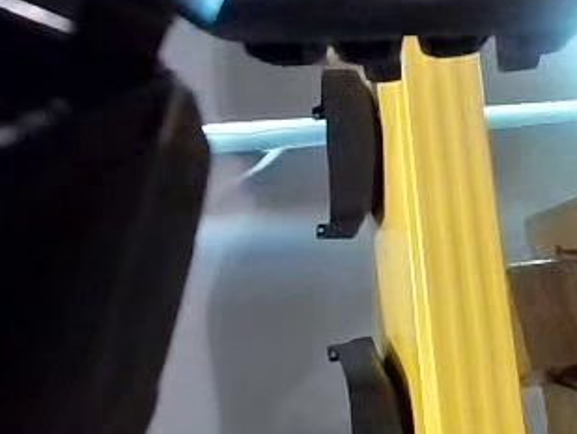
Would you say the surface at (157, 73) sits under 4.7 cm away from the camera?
no
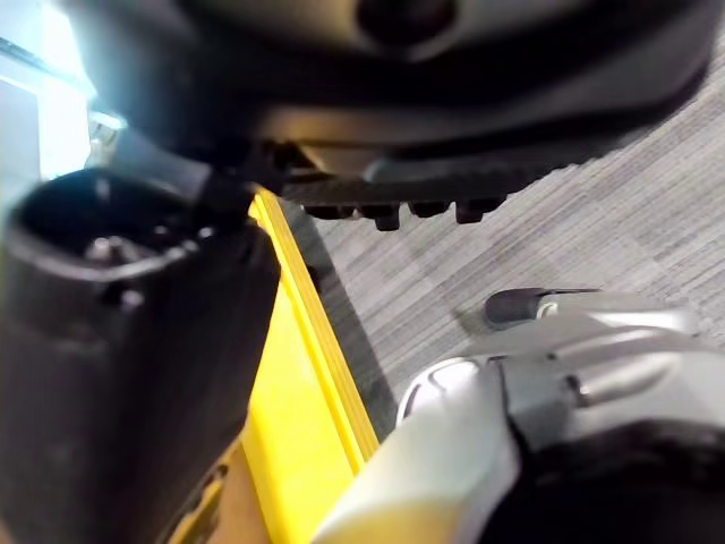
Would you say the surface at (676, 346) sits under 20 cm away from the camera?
yes
